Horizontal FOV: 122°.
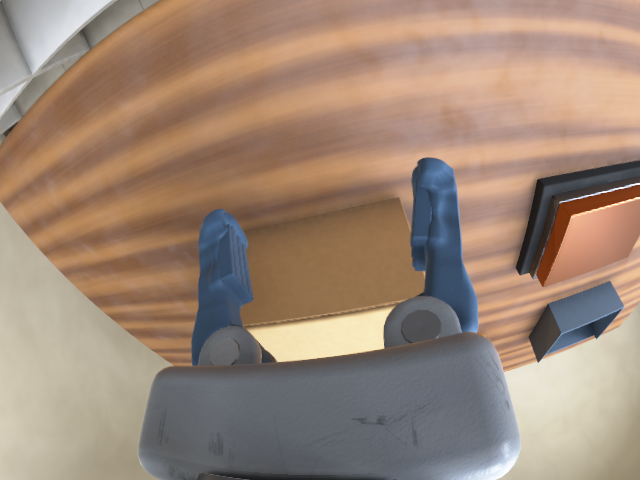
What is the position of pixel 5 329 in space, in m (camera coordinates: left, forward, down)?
(1.373, 0.742, 0.391)

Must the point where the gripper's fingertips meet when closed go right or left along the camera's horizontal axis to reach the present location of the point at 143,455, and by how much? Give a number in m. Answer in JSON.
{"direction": "left", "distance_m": 0.036}

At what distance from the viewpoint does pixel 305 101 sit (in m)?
0.186

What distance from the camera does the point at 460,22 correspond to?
0.141 meters

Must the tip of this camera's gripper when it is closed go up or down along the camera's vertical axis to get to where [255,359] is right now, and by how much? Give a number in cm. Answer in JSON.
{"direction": "down", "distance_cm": 4.5}

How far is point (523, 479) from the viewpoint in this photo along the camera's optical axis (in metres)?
1.511

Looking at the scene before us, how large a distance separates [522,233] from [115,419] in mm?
1940

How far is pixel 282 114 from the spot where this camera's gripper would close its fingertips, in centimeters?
10.3

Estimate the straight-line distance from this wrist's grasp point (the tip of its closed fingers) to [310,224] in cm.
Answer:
12.5

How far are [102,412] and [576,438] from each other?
3.572m

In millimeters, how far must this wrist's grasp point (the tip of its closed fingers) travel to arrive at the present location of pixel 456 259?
62

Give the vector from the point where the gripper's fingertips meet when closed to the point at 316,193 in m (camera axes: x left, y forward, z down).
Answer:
(0.004, 0.117, -0.022)

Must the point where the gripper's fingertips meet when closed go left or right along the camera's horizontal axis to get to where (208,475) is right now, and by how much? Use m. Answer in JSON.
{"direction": "left", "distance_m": 0.019}

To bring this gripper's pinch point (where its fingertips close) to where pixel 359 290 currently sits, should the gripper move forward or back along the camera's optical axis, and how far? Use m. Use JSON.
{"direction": "forward", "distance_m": 0.065}

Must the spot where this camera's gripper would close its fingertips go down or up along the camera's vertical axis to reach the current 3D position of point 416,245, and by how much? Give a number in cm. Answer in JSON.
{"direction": "down", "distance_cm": 1.7}

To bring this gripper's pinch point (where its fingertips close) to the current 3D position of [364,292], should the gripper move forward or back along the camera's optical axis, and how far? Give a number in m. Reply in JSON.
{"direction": "forward", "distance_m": 0.062}

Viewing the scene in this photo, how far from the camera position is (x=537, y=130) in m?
0.189

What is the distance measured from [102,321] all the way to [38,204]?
152.5 centimetres

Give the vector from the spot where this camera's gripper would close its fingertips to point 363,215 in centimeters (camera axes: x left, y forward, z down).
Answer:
(-3.3, 11.4, -0.4)

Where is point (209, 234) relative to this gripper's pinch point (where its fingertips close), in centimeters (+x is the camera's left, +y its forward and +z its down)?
(4.5, -0.9, 1.3)
